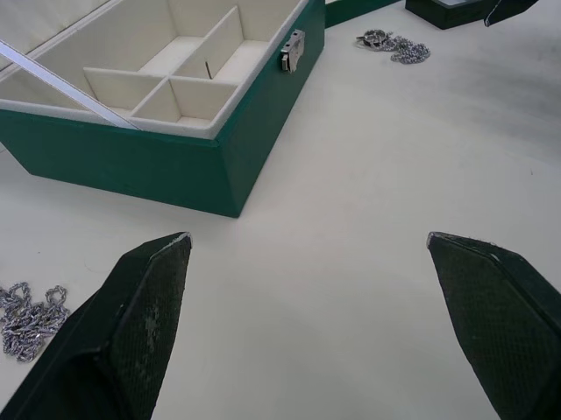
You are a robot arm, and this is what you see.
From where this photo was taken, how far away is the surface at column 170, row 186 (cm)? 20.6
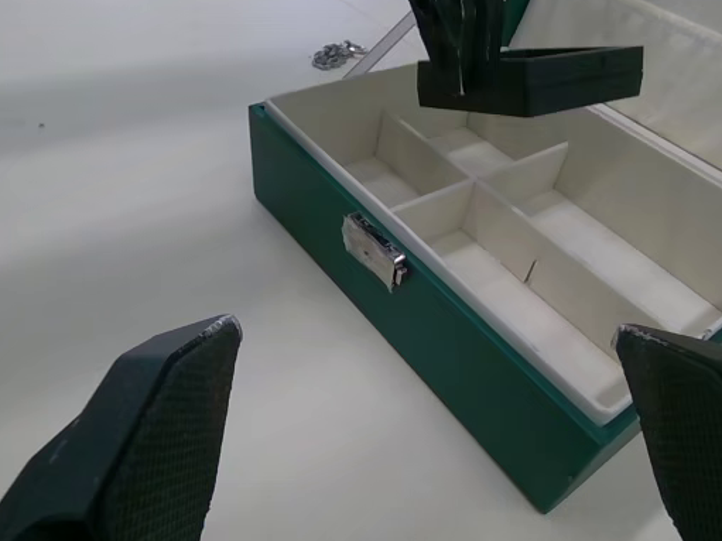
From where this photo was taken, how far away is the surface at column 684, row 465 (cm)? 7.8
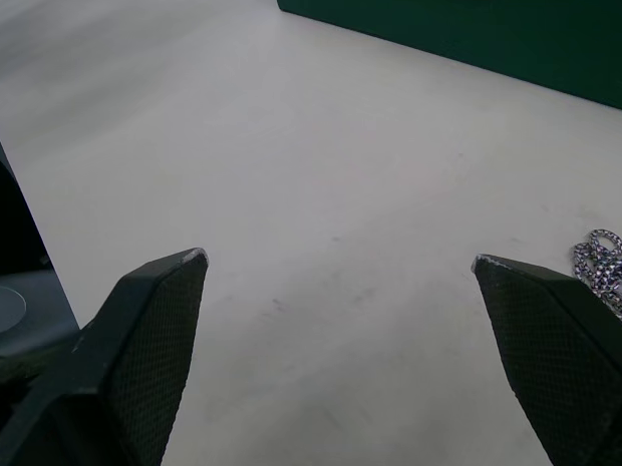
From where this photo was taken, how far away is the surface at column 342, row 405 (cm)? 12.4
